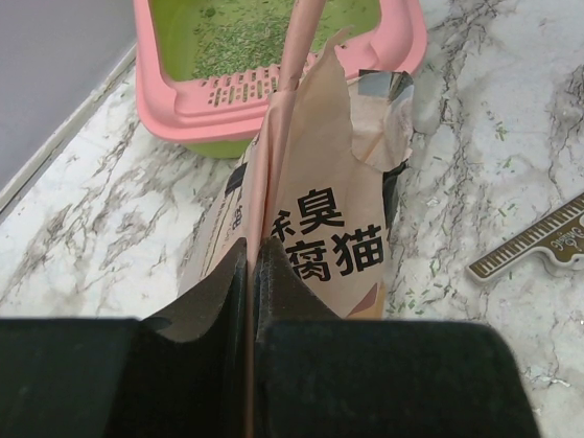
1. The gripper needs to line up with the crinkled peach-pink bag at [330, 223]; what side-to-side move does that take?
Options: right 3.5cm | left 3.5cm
right 3.5cm
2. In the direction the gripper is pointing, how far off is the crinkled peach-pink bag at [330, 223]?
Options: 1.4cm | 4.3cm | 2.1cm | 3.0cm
4.3cm
